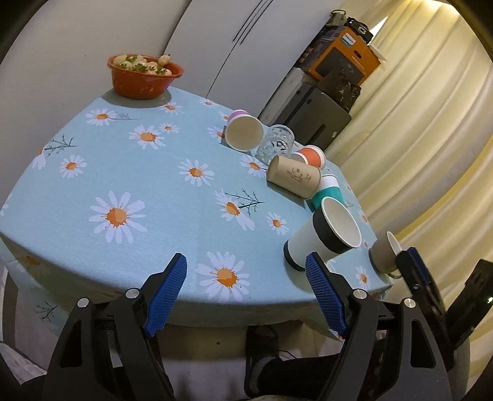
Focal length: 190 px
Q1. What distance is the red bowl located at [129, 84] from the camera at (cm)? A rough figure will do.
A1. 26 cm

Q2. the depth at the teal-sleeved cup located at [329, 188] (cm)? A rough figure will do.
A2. 34 cm

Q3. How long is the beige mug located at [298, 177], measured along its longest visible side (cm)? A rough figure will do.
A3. 10 cm

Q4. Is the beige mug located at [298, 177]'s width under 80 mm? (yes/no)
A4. yes

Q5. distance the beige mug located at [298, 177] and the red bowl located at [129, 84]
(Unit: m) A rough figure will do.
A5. 0.38 m

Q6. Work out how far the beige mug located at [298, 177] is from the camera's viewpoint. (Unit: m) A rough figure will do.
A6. 0.33 m

